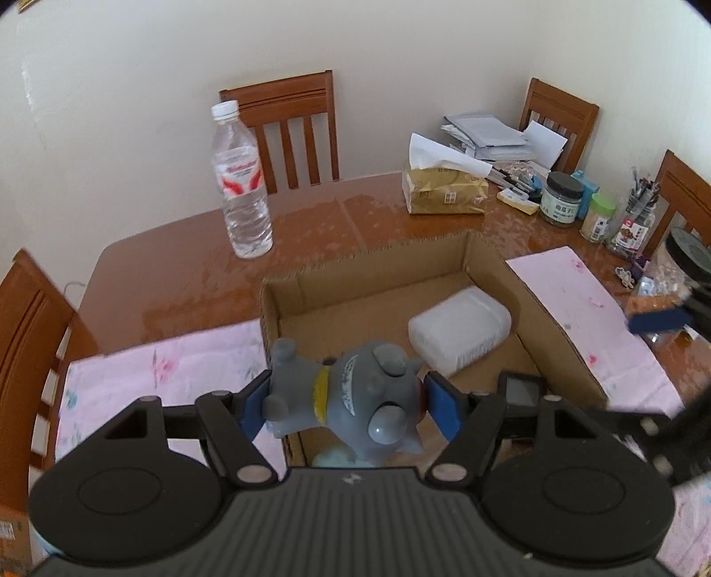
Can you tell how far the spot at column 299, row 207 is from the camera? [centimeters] Approximately 55.2cm
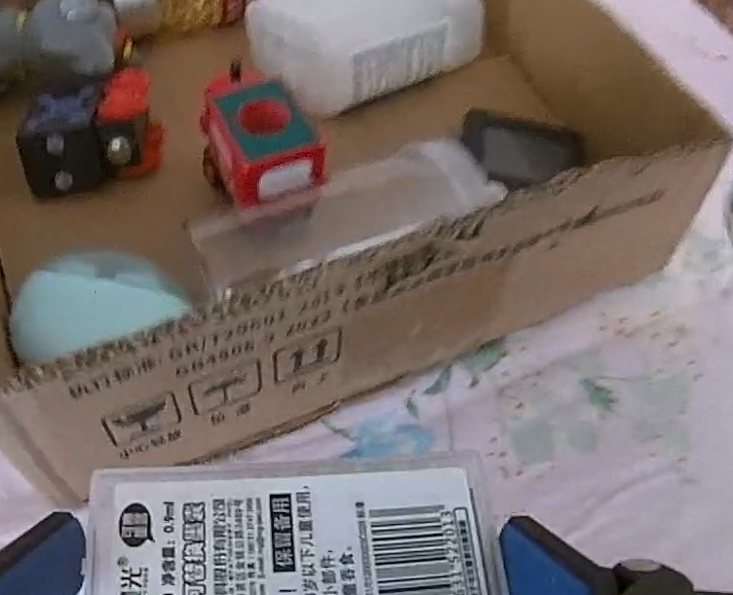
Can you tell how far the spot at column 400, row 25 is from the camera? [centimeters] Approximately 28.0cm
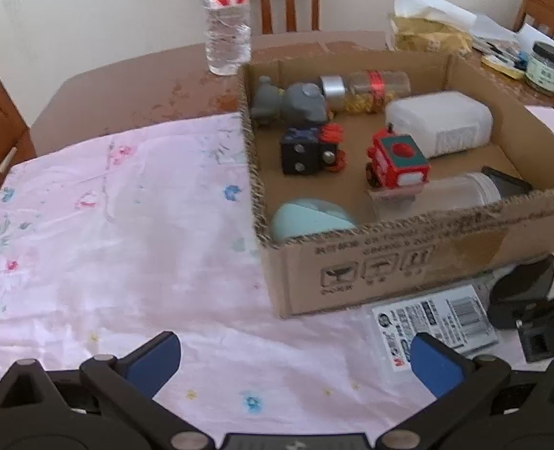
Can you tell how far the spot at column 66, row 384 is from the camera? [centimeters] Approximately 8.0cm
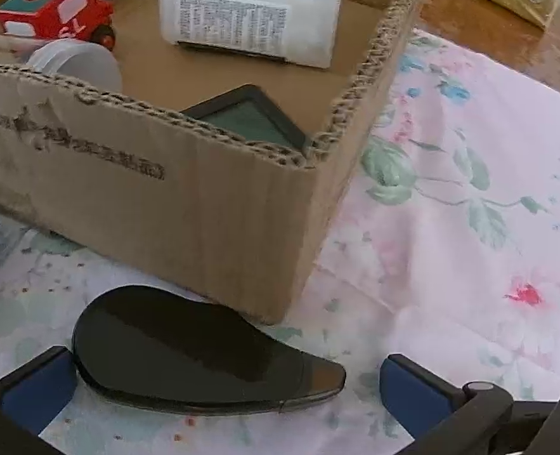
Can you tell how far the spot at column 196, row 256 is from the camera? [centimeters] Approximately 13.2cm
